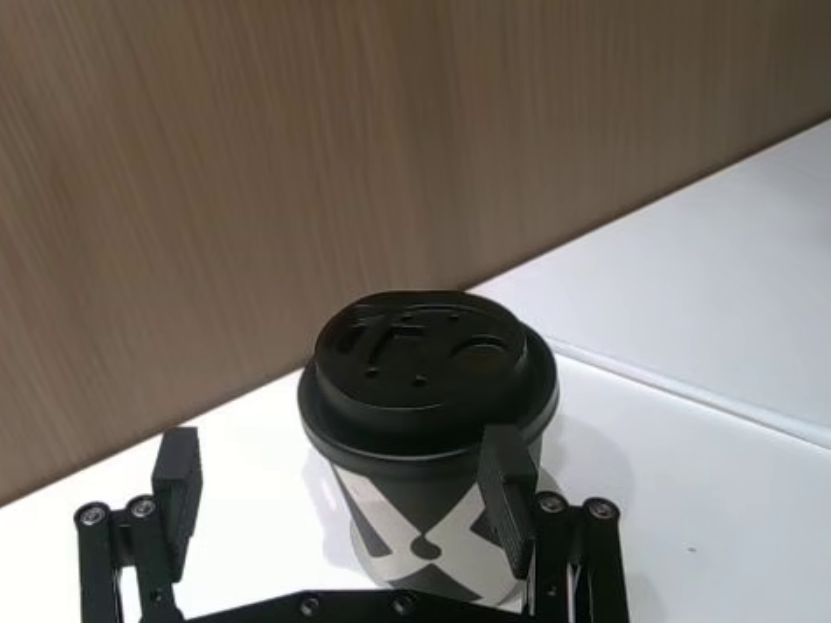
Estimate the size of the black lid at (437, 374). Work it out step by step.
True size ≈ 8.1 cm
Edges: (299, 391), (553, 360)
Apparent size = √((553 − 299)² + (391 − 360)²) = 256 px
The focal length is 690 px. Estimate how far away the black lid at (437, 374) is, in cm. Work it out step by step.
Depth = focal length × true size / apparent size = 690 × 8.1 / 256 = 21.8 cm
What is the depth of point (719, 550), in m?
0.258
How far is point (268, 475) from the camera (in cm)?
34.7
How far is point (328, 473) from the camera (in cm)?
34.1
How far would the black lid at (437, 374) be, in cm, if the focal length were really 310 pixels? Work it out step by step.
Depth = focal length × true size / apparent size = 310 × 8.1 / 256 = 9.8 cm
